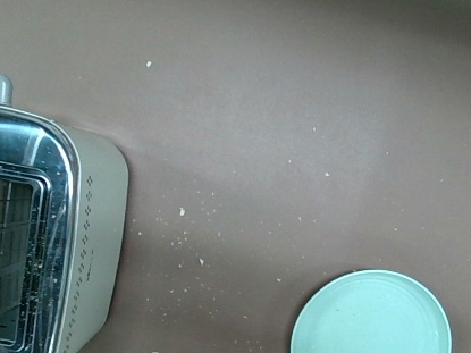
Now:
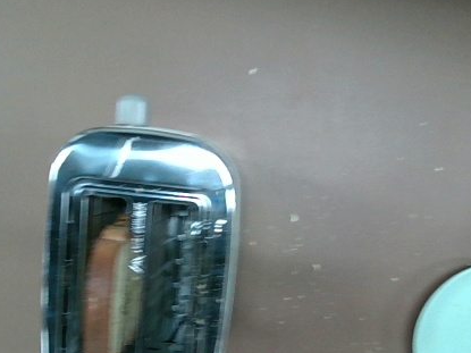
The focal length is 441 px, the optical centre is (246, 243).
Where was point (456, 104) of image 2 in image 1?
[348, 113]
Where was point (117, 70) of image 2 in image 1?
[15, 51]
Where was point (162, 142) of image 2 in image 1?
[6, 120]
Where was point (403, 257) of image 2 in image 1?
[289, 258]
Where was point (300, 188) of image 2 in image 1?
[190, 183]
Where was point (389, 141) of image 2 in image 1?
[280, 143]
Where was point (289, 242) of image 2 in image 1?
[177, 235]
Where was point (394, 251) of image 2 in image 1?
[280, 252]
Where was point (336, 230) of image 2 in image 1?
[224, 227]
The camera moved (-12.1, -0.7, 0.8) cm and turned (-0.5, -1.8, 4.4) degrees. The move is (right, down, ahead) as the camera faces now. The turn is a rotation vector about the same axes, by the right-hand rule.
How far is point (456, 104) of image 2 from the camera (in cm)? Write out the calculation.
Same point in image 1: (348, 113)
Lens distortion: small
With the camera's turn undone = (348, 113) rotated by (0.5, 1.8, -4.4) degrees = (352, 100)
Disparity in x = 352 - 456 = -104 px
Pixels from centre = 352 - 246 = 106 px
Depth = (focal length * move right - pixels from centre * move ahead) / disparity = (441 * (-12.1) - 106 * 0.8) / (-104) = (-5336.1 - 84.8) / (-104) = -5420.9 / (-104) = 52.1 cm
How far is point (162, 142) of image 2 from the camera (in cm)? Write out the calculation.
Same point in image 1: (6, 120)
Lens distortion: small
With the camera's turn undone = (6, 120) rotated by (0.5, 1.8, -4.4) degrees = (14, 136)
Disparity in x = 14 - 162 = -148 px
Pixels from centre = 14 - 246 = -232 px
Depth = (focal length * move right - pixels from centre * move ahead) / disparity = (441 * (-12.1) - (-232) * 0.8) / (-148) = (-5336.1 - (-185.6)) / (-148) = -5150.5 / (-148) = 34.8 cm
